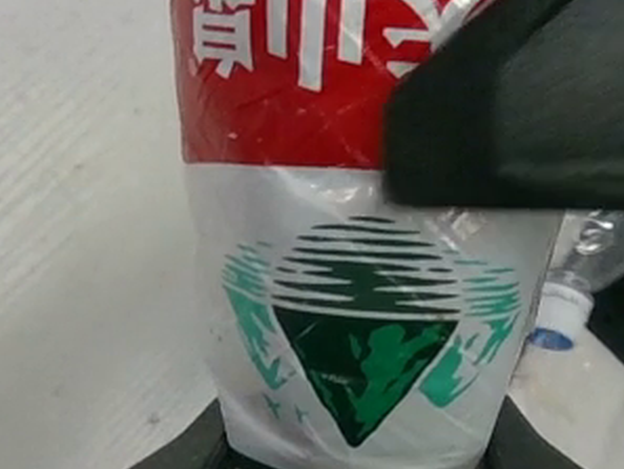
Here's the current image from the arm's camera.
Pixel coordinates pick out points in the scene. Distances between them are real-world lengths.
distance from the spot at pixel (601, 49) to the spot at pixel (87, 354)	0.266 m
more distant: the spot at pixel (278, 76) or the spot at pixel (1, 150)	the spot at pixel (1, 150)
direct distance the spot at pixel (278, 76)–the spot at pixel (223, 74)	0.007 m
